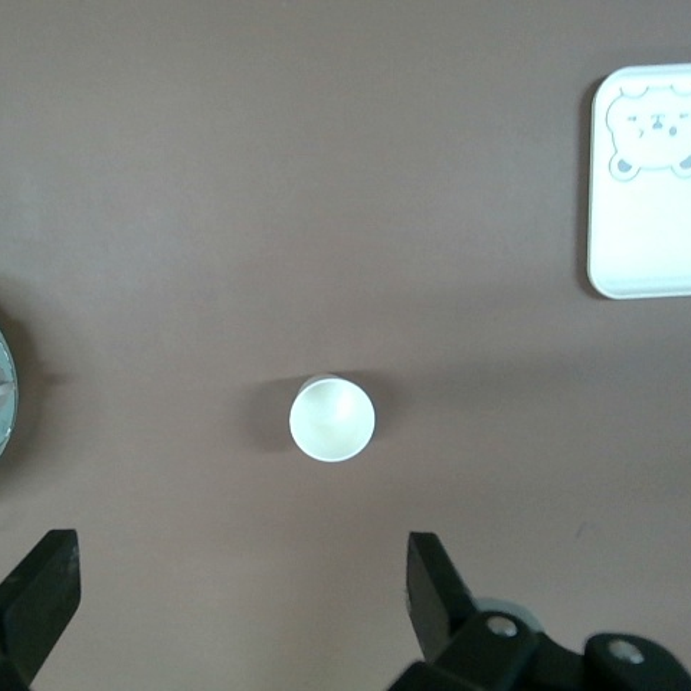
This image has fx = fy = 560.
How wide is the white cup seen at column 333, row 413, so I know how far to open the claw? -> 7.5 cm
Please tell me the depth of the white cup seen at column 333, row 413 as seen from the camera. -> 50.6 cm
